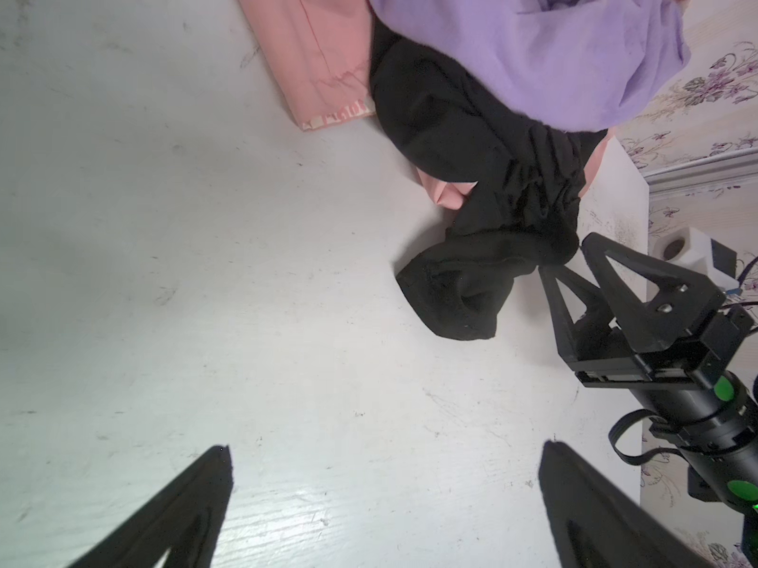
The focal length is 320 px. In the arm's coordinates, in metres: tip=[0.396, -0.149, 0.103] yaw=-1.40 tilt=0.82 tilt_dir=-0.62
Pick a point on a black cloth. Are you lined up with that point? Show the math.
Black cloth: pixel (449, 127)
Going straight down, the gripper lands at: (276, 394)
Gap right in the picture ~ 0.075 m
Gap up in the picture ~ 0.137 m
Picture right, in the arm's axes = (cos(yaw), sin(yaw)) = (cos(-1.40), sin(-1.40)) = (0.170, -0.985)
Picture up, in the arm's axes = (-sin(yaw), cos(yaw)) = (0.985, 0.170)
Move = gap right * picture right + gap up * picture up = 0.075 * (0.170, -0.985) + 0.137 * (0.985, 0.170) = (0.148, -0.051) m
New position = tip + move = (0.396, -0.149) + (0.148, -0.051) = (0.544, -0.200) m
Length of the move = sqrt(0.148**2 + (-0.051)**2) = 0.157 m
Lined up (within 0.02 m)? 0.157 >= 0.02, so no
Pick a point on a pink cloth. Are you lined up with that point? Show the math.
Pink cloth: pixel (314, 36)
Going straight down, the gripper lands at: (276, 394)
Gap right in the picture ~ 0.006 m
Gap up in the picture ~ 0.172 m
Picture right, in the arm's axes = (cos(yaw), sin(yaw)) = (cos(-1.40), sin(-1.40)) = (0.170, -0.985)
Picture up, in the arm's axes = (-sin(yaw), cos(yaw)) = (0.985, 0.170)
Move = gap right * picture right + gap up * picture up = 0.006 * (0.170, -0.985) + 0.172 * (0.985, 0.170) = (0.170, 0.023) m
New position = tip + move = (0.396, -0.149) + (0.170, 0.023) = (0.566, -0.126) m
Length of the move = sqrt(0.170**2 + 0.023**2) = 0.172 m
Lined up (within 0.02 m)? 0.172 >= 0.02, so no
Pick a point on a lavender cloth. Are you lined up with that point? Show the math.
Lavender cloth: pixel (576, 64)
Going straight down, the gripper lands at: (276, 394)
Gap right in the picture ~ 0.150 m
Gap up in the picture ~ 0.183 m
Picture right, in the arm's axes = (cos(yaw), sin(yaw)) = (cos(-1.40), sin(-1.40)) = (0.170, -0.985)
Picture up, in the arm's axes = (-sin(yaw), cos(yaw)) = (0.985, 0.170)
Move = gap right * picture right + gap up * picture up = 0.150 * (0.170, -0.985) + 0.183 * (0.985, 0.170) = (0.206, -0.117) m
New position = tip + move = (0.396, -0.149) + (0.206, -0.117) = (0.602, -0.266) m
Length of the move = sqrt(0.206**2 + (-0.117)**2) = 0.237 m
Lined up (within 0.02 m)? 0.237 >= 0.02, so no
